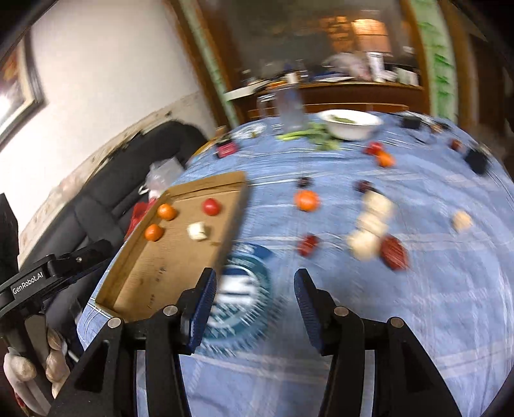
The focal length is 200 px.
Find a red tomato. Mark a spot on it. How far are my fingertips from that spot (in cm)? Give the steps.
Where the fingertips would meet: pixel (255, 275), depth ≈ 12.9 cm
Red tomato: pixel (211, 206), depth ≈ 33.0 cm
Forward = object depth − fingertip depth = 33.0 − 12.9 = 20.1 cm
Right of the fingertips ≈ -7.3 cm
Down from the fingertips ≈ -6.2 cm
Straight-line distance = √(forward² + right² + down²) = √(20.1² + (-7.3)² + (-6.2)²) = 22.3 cm
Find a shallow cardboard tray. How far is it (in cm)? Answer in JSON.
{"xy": [238, 205], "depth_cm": 30.5}
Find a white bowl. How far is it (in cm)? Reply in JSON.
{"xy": [352, 123], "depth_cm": 34.8}
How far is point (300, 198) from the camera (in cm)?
27.7
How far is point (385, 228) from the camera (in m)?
0.19
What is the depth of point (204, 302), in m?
0.09
